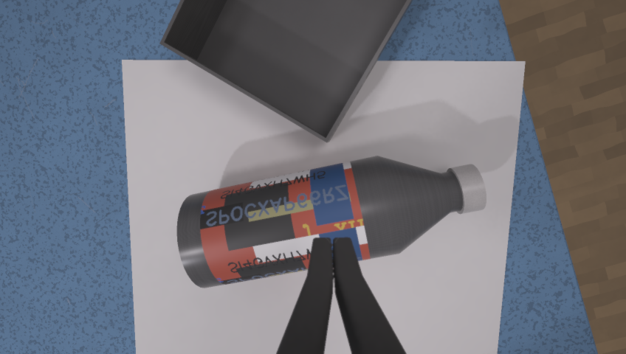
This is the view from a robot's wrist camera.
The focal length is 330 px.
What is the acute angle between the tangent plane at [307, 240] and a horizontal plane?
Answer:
9 deg.
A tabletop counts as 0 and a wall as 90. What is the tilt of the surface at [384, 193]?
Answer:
23 deg.
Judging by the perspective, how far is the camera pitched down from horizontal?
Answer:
82 deg.
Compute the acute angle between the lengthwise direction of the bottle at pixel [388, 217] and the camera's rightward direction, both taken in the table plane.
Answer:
12 deg.
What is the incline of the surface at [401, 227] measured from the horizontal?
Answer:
31 deg.
